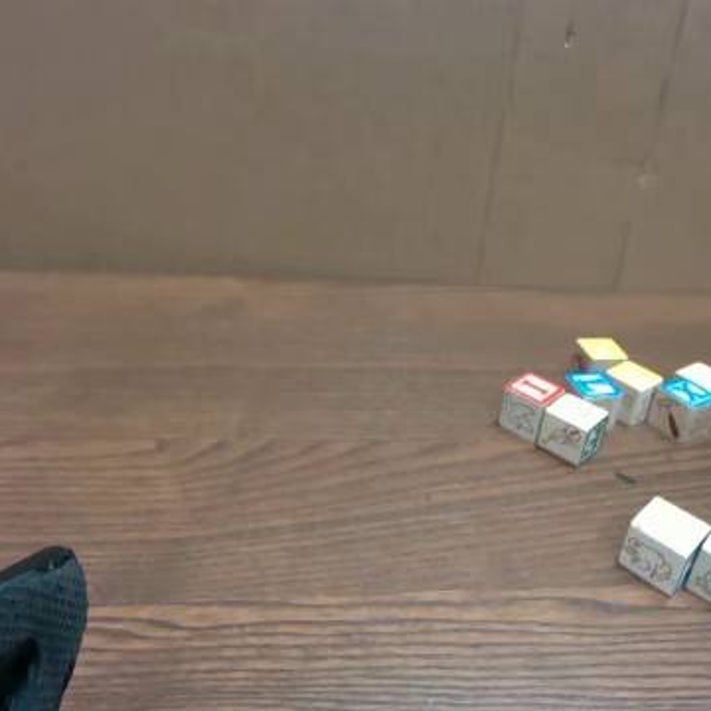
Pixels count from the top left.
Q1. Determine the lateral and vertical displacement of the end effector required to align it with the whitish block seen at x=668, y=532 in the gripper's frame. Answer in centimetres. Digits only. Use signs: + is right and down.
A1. [12.8, 14.3]

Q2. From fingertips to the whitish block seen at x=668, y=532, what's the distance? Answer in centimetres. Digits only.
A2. 25.9

